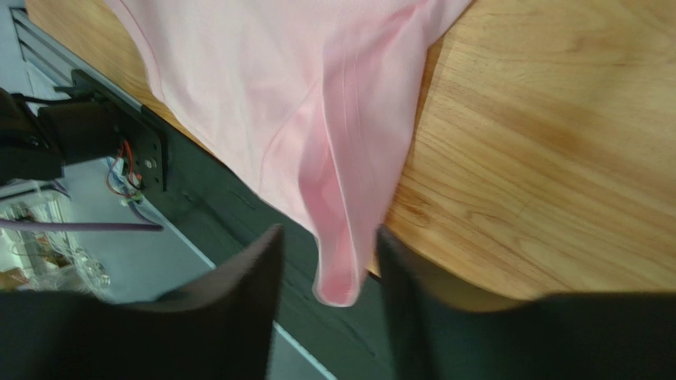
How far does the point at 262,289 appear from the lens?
0.102m

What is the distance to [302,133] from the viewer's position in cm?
21.5

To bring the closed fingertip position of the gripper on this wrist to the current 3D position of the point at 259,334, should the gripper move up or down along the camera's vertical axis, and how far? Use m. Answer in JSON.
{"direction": "down", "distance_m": 0.025}

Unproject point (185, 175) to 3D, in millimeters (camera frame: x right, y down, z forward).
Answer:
(-146, -13, 336)

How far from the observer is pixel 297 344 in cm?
30.7

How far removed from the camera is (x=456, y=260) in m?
0.186

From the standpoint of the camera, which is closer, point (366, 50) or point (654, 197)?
point (654, 197)

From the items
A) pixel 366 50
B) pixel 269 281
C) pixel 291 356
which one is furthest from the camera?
pixel 291 356

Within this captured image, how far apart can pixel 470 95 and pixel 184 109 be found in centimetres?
24.7

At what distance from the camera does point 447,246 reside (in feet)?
0.610

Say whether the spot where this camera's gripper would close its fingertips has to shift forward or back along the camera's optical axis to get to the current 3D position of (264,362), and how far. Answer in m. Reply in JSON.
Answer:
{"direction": "back", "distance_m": 0.044}

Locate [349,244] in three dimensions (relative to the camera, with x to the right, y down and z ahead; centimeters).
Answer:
(1.0, 3.3, 20.7)

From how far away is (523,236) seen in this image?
15.9cm

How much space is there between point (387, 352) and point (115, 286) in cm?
60.9

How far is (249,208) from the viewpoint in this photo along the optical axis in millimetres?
287

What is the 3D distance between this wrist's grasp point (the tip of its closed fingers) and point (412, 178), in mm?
61

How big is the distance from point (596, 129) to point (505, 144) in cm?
3.3

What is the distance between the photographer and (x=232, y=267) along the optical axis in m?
0.096

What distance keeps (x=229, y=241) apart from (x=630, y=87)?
0.299 metres

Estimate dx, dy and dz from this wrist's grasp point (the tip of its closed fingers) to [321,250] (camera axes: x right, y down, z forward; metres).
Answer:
(-0.007, 0.020, 0.058)

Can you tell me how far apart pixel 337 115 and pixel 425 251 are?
0.092 metres

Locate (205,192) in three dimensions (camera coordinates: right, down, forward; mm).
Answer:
(-122, 3, 322)

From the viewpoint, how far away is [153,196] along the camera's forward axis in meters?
0.390

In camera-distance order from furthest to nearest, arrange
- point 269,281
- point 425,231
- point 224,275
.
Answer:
point 425,231 > point 269,281 > point 224,275

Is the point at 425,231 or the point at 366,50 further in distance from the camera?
the point at 425,231

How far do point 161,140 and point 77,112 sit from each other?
94 millimetres

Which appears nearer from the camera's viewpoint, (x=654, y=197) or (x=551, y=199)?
(x=654, y=197)
